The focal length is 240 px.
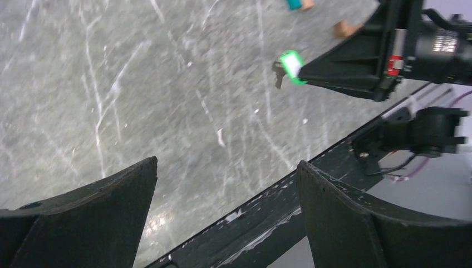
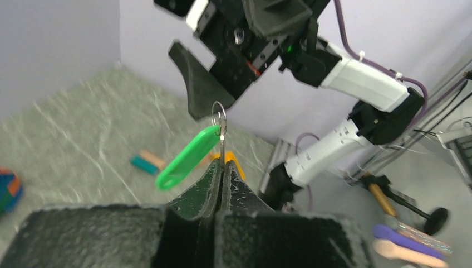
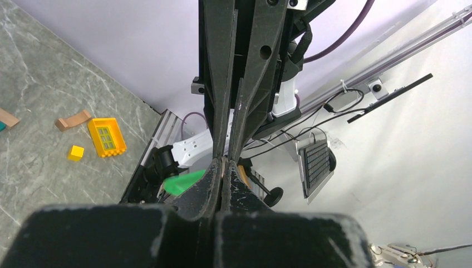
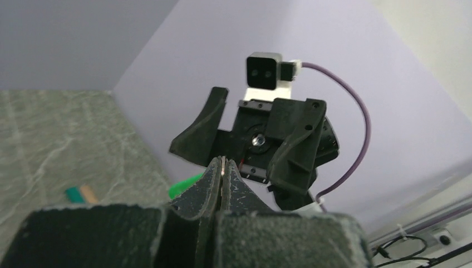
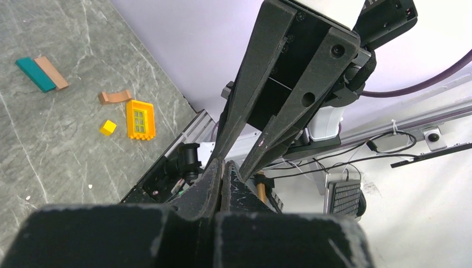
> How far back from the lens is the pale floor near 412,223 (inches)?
42.9
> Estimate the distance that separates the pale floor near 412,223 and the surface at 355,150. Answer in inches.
26.3
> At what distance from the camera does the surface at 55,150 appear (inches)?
19.5
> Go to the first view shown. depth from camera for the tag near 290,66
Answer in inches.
10.7
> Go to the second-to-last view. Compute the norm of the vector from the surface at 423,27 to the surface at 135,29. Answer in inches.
35.3
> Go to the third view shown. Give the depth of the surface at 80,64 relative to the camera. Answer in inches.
28.0
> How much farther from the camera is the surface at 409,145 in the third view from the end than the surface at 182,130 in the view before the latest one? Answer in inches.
8.1
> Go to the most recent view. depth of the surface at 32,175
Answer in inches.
17.8
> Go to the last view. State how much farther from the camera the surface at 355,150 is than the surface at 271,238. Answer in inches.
27.8
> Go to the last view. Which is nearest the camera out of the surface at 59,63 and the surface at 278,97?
surface at 278,97
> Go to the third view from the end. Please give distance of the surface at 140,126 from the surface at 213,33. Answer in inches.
26.8
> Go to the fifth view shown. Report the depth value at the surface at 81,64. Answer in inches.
23.5
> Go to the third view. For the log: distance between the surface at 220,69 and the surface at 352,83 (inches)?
27.3
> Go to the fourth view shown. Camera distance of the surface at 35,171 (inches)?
23.3
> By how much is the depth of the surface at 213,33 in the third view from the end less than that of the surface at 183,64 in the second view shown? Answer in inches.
4.1
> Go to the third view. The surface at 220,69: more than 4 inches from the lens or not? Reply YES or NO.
YES
